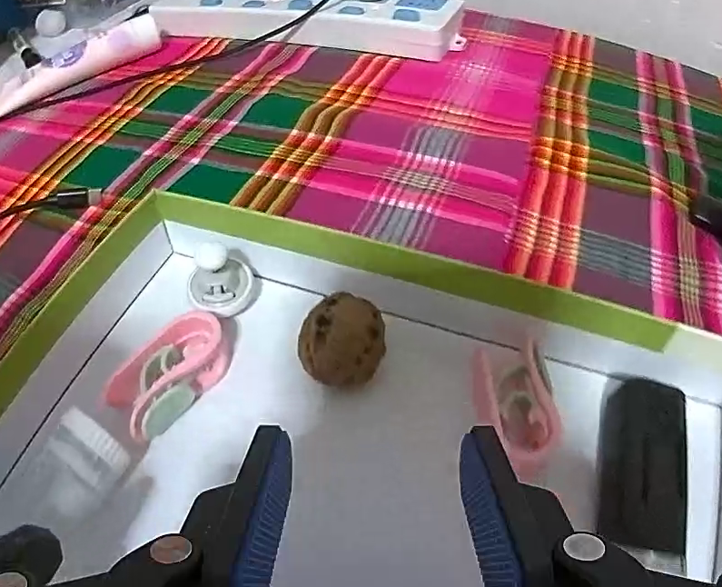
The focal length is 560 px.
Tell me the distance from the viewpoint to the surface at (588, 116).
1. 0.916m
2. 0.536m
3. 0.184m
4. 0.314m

4

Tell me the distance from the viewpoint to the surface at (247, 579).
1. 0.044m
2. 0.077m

2

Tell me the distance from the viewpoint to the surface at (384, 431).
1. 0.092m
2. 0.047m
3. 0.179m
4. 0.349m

3

